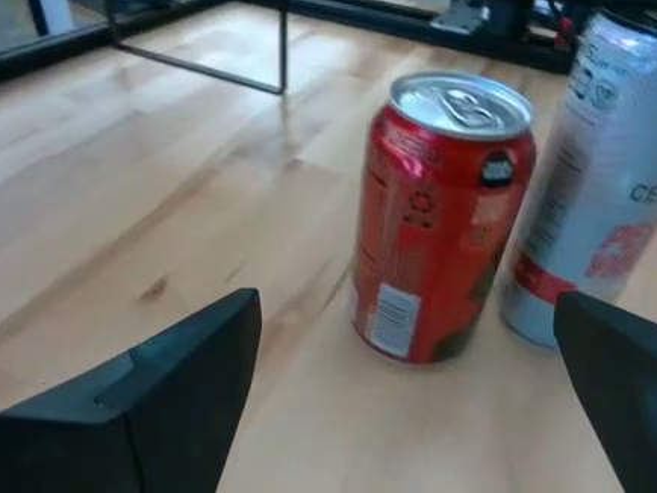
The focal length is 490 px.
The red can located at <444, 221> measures 2.3 inches across.
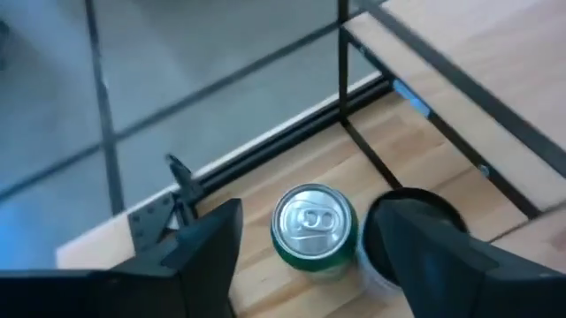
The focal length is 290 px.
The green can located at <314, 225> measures 2.4 inches across.
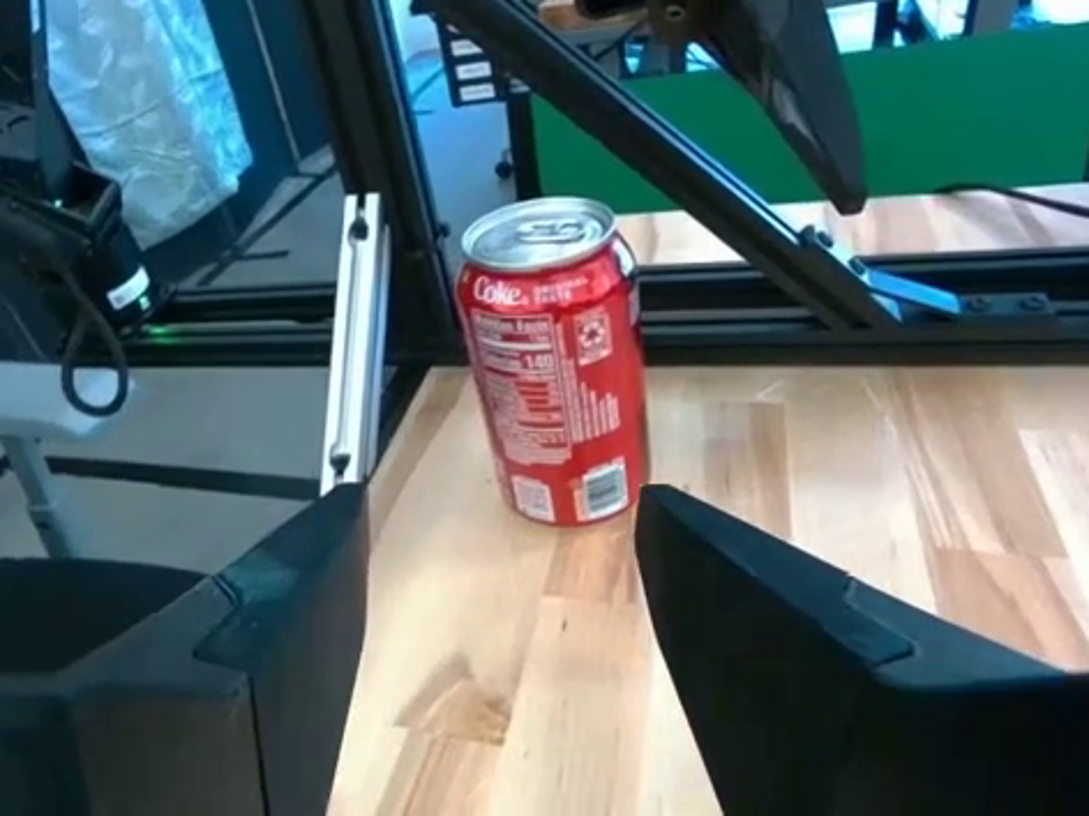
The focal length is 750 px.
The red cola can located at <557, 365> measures 2.4 inches across.
